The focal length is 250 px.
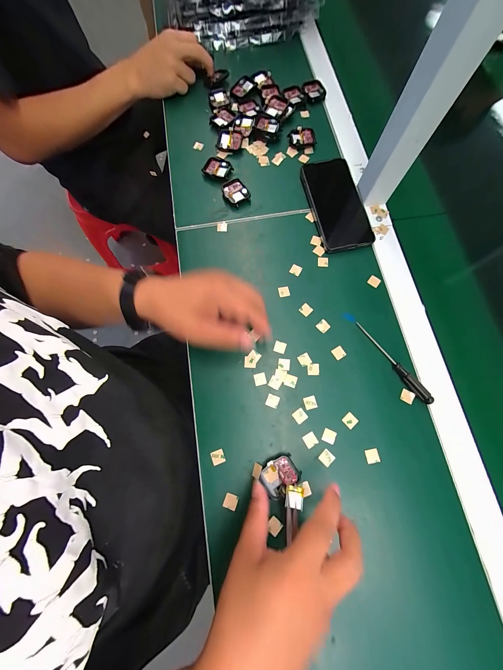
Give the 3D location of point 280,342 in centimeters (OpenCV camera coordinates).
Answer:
(4.1, 1.0, 34.1)

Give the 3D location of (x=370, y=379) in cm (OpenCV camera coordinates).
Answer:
(15.8, 6.0, 32.7)

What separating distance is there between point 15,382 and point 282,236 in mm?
365

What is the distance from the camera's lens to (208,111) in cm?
45.5

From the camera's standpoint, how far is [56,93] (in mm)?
427

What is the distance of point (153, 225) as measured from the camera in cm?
75.7

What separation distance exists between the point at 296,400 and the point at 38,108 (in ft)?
2.169

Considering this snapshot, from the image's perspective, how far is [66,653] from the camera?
157 mm

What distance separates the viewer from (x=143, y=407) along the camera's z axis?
281 millimetres

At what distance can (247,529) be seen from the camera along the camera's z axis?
0.779ft

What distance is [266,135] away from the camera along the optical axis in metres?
0.429

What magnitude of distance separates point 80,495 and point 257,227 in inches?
15.49

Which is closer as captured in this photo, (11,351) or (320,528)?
(11,351)

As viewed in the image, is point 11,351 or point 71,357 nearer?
point 11,351

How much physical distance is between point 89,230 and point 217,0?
677 mm

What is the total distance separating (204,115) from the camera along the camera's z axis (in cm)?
45.5

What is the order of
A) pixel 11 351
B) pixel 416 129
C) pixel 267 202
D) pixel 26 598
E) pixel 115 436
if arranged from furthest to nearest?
pixel 267 202, pixel 416 129, pixel 115 436, pixel 11 351, pixel 26 598

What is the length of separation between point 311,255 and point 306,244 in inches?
0.89

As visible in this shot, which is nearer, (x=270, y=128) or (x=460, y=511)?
(x=460, y=511)

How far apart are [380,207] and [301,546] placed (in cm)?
45.4

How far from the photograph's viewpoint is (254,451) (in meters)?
0.305

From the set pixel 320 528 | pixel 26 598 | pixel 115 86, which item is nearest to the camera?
pixel 26 598

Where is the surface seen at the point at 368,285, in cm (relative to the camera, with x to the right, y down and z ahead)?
(17.3, -7.3, 36.3)
